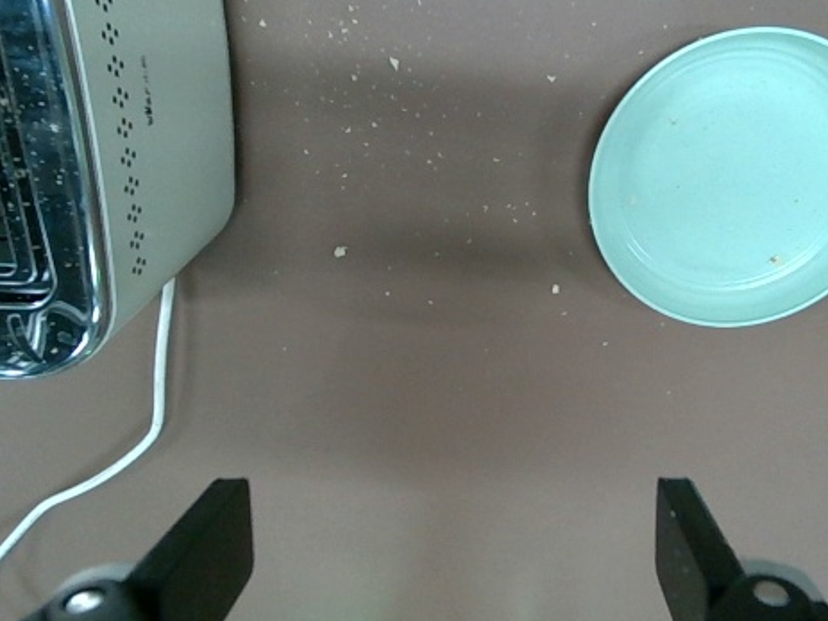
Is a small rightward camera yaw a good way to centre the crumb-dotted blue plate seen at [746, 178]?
yes
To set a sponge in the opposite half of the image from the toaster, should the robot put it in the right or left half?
right
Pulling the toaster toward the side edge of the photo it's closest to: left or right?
left
